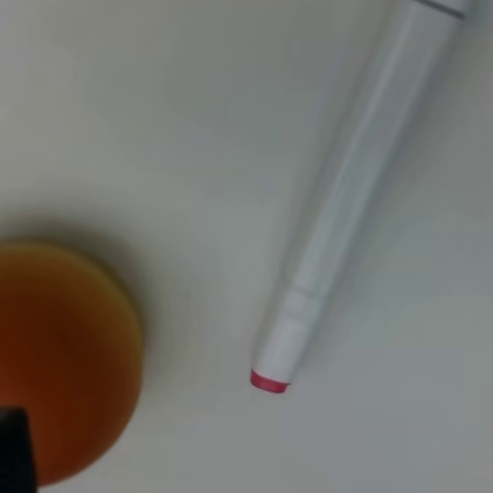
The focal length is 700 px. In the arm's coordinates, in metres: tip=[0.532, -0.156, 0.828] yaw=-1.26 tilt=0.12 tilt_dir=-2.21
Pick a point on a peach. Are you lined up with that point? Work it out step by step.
Peach: pixel (16, 354)
Spot straight below the gripper: (265, 196)
Offset right in the image ≈ -0.065 m
Offset up in the image ≈ -0.018 m
Image right, in the arm's axes = (cos(yaw), sin(yaw)) = (cos(-1.26), sin(-1.26)) = (0.306, -0.952)
Image up, in the arm's axes = (-sin(yaw), cos(yaw)) = (0.952, 0.306)
Move = offset right × image right + offset up × image up = -0.065 × (0.306, -0.952) + (-0.018) × (0.952, 0.306) = (-0.037, 0.056) m
New position = tip + move = (0.532, -0.156) + (-0.037, 0.056) = (0.495, -0.100) m
Distance to move = √((-0.037)² + 0.056²) = 0.067 m
Lined up (within 0.02 m)? 0.067 ≥ 0.02, so no
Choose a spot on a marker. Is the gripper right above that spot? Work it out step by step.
Marker: pixel (355, 198)
Spot straight below the gripper: (265, 196)
Offset right in the image ≈ 0.026 m
Offset up in the image ≈ 0.002 m
Image right, in the arm's axes = (cos(yaw), sin(yaw)) = (cos(-1.26), sin(-1.26)) = (0.306, -0.952)
Image up, in the arm's axes = (-sin(yaw), cos(yaw)) = (0.952, 0.306)
Move = offset right × image right + offset up × image up = 0.026 × (0.306, -0.952) + 0.002 × (0.952, 0.306) = (0.010, -0.024) m
New position = tip + move = (0.532, -0.156) + (0.010, -0.024) = (0.542, -0.180) m
Distance to move = √(0.010² + (-0.024)²) = 0.026 m
Lined up (within 0.02 m)? 0.026 ≥ 0.02, so no
